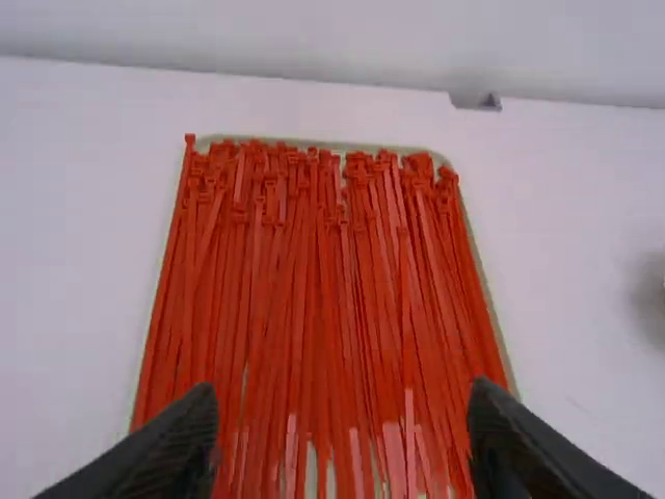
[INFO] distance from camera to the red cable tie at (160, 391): 26 cm.
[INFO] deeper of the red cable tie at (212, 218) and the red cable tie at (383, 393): The red cable tie at (212, 218).
